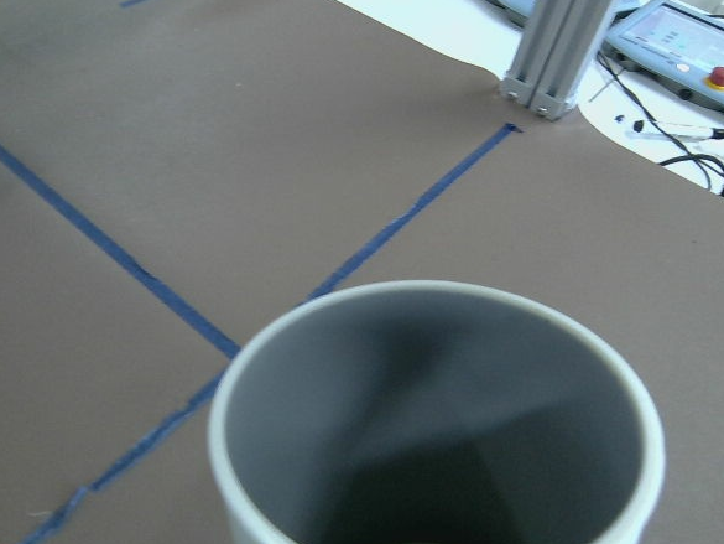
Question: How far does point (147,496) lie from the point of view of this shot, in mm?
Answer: It's about 292 mm away.

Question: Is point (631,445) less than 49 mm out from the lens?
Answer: nope

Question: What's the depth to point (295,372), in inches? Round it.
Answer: Around 5 in.

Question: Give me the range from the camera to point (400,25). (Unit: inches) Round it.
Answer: 33 in, roughly.

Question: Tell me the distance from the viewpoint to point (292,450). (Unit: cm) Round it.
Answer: The depth is 14 cm.

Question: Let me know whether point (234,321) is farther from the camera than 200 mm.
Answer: yep

